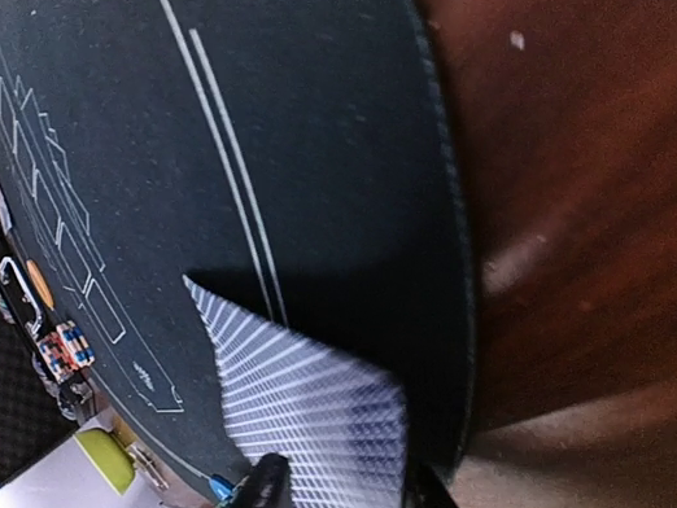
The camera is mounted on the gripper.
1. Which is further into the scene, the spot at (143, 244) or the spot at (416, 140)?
The spot at (143, 244).
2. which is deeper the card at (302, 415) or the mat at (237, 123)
The card.
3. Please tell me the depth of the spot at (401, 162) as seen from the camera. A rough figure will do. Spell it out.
Sixty-five millimetres.
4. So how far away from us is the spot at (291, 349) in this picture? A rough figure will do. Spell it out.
One hundred one millimetres.
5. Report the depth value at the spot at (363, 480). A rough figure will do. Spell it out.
Ninety-three millimetres.
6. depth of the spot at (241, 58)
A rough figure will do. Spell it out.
Seventy-five millimetres.
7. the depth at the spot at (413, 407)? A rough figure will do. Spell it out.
Ninety millimetres.
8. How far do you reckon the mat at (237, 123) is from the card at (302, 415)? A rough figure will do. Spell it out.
Seventy-two millimetres.
